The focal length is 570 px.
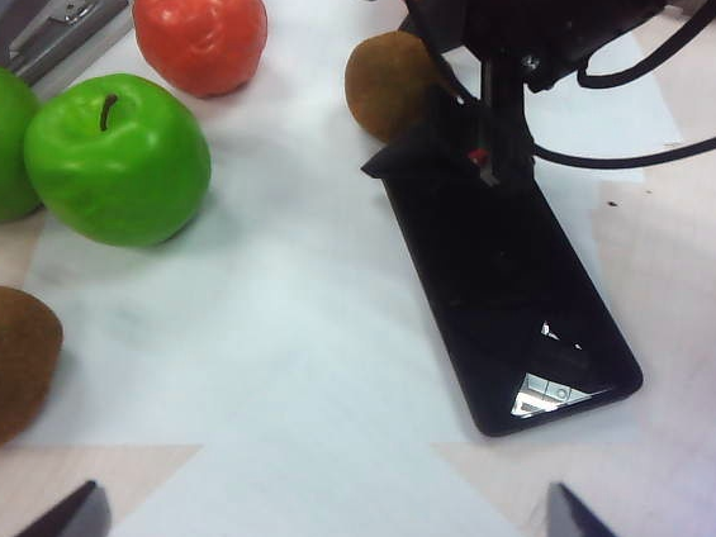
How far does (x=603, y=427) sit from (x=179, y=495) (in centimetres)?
18.8

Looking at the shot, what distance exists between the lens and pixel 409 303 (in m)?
0.291

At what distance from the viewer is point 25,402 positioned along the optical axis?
0.796 ft

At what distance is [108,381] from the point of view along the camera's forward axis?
0.274 metres

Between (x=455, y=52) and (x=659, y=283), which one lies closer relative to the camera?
(x=659, y=283)

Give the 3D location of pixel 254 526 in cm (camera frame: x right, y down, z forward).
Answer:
(-4.3, 10.6, 24.2)

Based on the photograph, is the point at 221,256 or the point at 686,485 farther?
the point at 221,256

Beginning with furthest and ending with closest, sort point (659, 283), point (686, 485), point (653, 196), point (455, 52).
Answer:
point (455, 52) → point (653, 196) → point (659, 283) → point (686, 485)

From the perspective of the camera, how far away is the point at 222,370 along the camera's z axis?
27.6cm

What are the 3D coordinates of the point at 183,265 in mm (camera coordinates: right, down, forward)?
(-91, -2, 305)

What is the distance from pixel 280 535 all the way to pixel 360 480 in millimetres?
39

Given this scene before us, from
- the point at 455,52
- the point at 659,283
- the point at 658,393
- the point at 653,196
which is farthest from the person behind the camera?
the point at 455,52

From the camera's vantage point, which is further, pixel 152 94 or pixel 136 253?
pixel 136 253

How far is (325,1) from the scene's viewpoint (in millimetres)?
412

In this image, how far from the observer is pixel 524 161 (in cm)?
24.0

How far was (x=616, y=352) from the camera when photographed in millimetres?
266

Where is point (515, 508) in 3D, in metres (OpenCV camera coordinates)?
(0.066, 0.101, 0.243)

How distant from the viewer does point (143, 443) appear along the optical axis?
0.850ft

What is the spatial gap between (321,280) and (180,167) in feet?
0.286

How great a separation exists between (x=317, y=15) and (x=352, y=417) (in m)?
0.285

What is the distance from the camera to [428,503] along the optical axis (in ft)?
0.802

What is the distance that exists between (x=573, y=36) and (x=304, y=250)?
0.163m

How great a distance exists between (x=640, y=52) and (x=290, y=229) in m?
0.268
